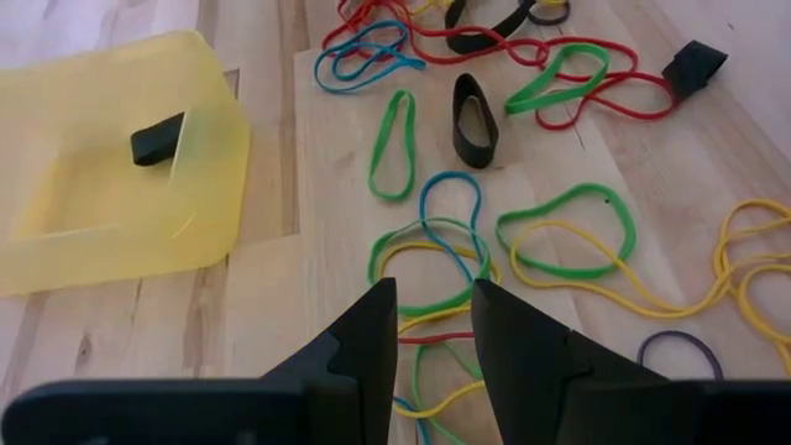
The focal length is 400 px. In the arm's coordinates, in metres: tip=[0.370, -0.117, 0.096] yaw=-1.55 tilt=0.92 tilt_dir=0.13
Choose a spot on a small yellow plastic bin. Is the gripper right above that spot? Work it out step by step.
Small yellow plastic bin: pixel (152, 228)
Going straight down, the gripper lands at: (448, 367)
Offset right in the image ≈ -0.124 m
Offset up in the image ≈ 0.050 m
Image right, in the arm's axes = (cos(yaw), sin(yaw)) = (cos(-1.55), sin(-1.55)) = (0.021, -1.000)
Image up, in the arm's axes = (-sin(yaw), cos(yaw)) = (1.000, 0.021)
Move = offset right · image right + offset up · image up = -0.124 · (0.021, -1.000) + 0.050 · (1.000, 0.021) = (0.047, 0.125) m
Target = tip + move = (0.370, -0.117) + (0.047, 0.125) = (0.417, 0.008) m
Length of the move = √(0.047² + 0.125²) = 0.134 m
Lined up (within 0.02 m)? 0.134 ≥ 0.02, so no
